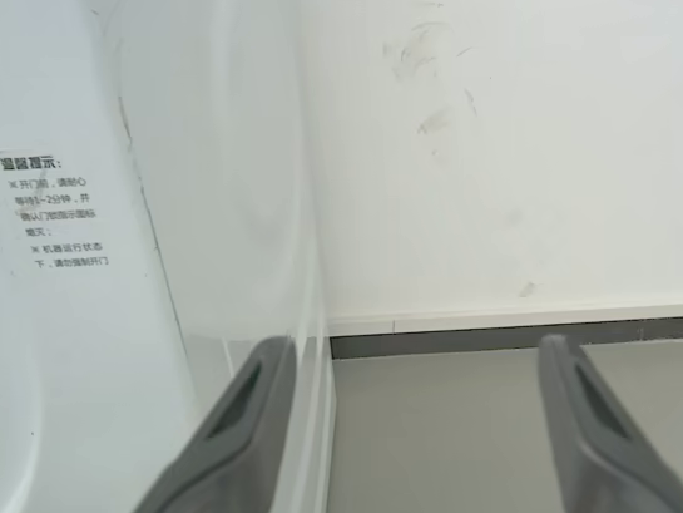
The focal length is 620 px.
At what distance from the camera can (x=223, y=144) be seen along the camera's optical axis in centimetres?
38.8

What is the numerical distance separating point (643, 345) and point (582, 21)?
0.507 meters

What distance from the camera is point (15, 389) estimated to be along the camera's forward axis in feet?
1.069

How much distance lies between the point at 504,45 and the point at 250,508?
0.812m

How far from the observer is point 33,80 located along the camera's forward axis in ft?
0.782

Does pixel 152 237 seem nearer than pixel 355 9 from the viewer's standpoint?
Yes

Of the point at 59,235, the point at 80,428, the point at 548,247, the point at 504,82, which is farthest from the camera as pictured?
the point at 548,247

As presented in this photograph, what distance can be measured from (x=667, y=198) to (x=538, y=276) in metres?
0.214

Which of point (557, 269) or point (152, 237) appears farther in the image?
point (557, 269)

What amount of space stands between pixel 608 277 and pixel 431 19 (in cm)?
45.5

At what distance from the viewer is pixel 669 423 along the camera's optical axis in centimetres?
79.4

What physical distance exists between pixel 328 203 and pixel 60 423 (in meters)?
0.639

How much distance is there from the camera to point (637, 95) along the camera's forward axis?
0.810 meters

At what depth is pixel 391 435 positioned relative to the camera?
2.749 ft

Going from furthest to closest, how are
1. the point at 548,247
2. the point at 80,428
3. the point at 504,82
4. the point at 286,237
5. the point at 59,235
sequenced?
the point at 548,247, the point at 504,82, the point at 286,237, the point at 80,428, the point at 59,235

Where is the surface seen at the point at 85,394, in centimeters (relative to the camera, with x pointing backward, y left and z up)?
(-30.0, 12.0, -6.5)

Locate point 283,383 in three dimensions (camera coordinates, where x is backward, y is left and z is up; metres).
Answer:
(-0.105, 0.010, -0.021)

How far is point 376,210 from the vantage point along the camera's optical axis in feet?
2.995

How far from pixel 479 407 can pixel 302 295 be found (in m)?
0.358

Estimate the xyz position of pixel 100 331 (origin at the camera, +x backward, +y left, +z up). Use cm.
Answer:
(-28.4, 10.6, -3.4)

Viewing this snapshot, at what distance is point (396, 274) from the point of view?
0.954 meters

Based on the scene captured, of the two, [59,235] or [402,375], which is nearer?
[59,235]

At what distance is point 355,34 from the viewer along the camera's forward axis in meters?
0.820
